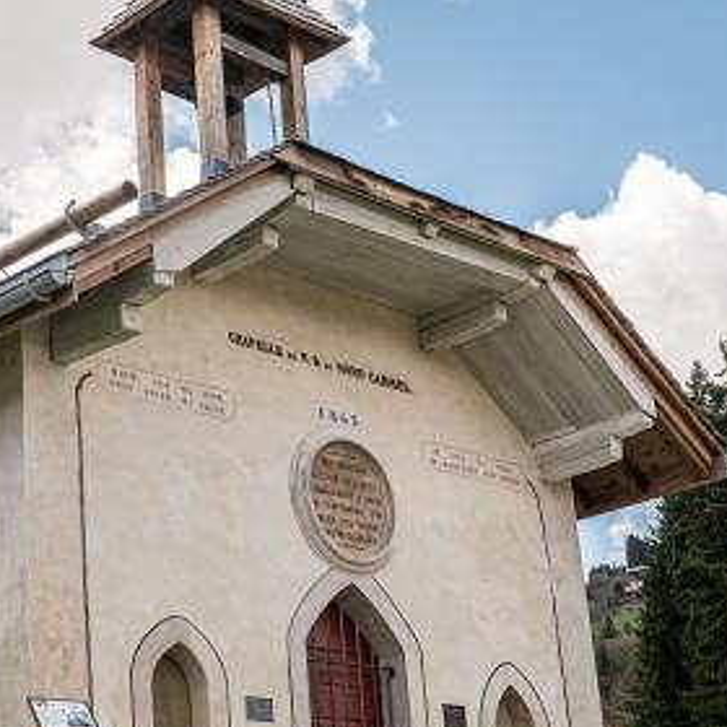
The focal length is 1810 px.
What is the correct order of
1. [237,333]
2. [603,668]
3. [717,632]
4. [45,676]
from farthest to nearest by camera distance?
[603,668]
[717,632]
[237,333]
[45,676]

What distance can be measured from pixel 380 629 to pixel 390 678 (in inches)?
17.7

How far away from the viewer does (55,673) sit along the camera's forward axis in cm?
1338

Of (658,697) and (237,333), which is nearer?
(237,333)

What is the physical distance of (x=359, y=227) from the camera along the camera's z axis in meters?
15.9

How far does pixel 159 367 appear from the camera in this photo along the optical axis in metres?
15.2

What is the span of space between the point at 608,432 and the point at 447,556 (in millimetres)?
2370

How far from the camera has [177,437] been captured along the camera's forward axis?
15.1 metres

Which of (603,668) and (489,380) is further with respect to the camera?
(603,668)

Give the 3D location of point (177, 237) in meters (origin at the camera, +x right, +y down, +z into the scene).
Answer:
(-1.45, -0.98, 14.04)

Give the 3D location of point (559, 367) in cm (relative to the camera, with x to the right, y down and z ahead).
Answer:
(201, 4, 1850)

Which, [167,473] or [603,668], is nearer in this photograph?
[167,473]

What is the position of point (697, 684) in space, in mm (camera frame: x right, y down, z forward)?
(9442, 9078, 51261)

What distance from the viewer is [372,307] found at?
57.7ft

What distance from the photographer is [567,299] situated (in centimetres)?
1770

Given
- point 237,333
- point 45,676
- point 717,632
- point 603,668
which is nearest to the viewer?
point 45,676

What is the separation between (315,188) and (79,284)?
2.91 metres

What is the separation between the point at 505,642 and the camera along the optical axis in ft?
57.5

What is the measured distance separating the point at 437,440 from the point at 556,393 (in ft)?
5.60

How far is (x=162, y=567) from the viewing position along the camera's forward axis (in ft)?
47.7

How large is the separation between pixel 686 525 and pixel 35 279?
137ft

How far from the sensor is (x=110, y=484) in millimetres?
14391

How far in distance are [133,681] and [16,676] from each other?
39.7 inches
